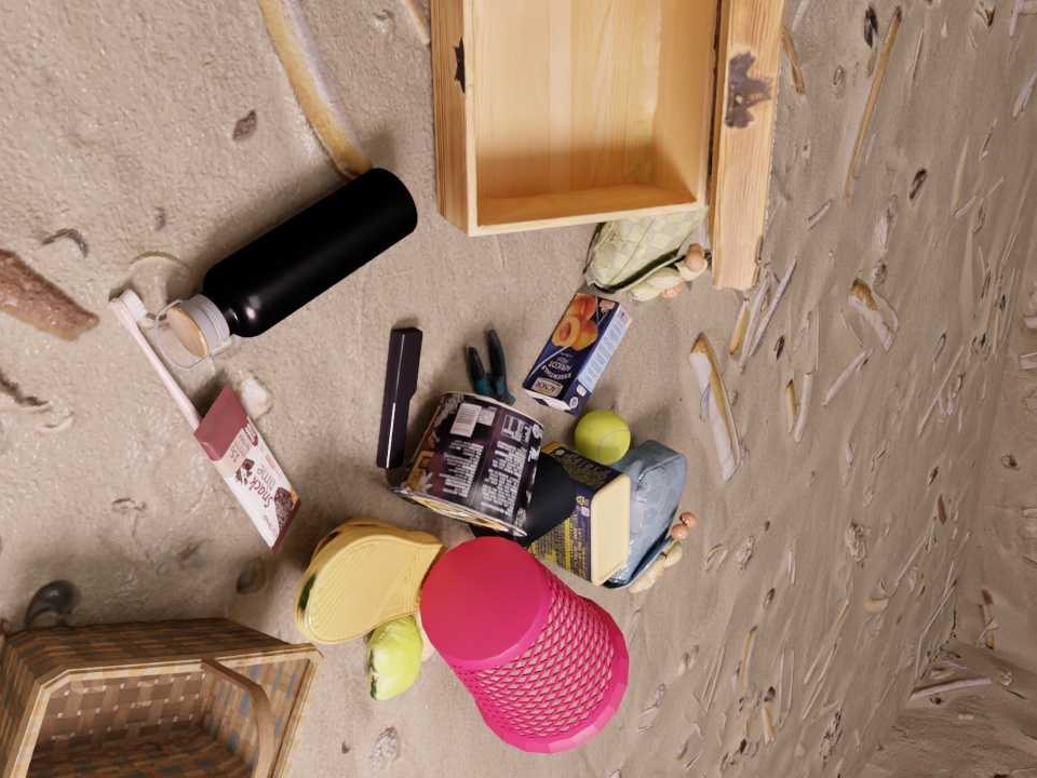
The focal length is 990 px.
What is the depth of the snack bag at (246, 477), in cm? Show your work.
Opposite edges: (210, 407), (286, 531)
True size ~ 11.9 cm
Size in pixels = sqrt((286 - 210)**2 + (531 - 407)**2) = 145 px
Depth = focal length * true size / size in pixels = 990 * 11.9 / 145 = 81.2 cm
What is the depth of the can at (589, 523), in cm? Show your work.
Opposite edges: (578, 453), (578, 577)
True size ~ 14.3 cm
Size in pixels = 577 - 453 = 124 px
Depth = focal length * true size / size in pixels = 990 * 14.3 / 124 = 114.2 cm
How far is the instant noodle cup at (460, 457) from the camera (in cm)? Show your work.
Opposite edges: (403, 478), (525, 532)
True size ~ 13.0 cm
Size in pixels = sqrt((525 - 403)**2 + (532 - 478)**2) = 133 px
Depth = focal length * true size / size in pixels = 990 * 13.0 / 133 = 96.8 cm
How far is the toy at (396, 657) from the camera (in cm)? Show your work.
Opposite edges: (400, 617), (400, 694)
True size ~ 8.0 cm
Size in pixels = 694 - 617 = 77 px
Depth = focal length * true size / size in pixels = 990 * 8.0 / 77 = 102.9 cm
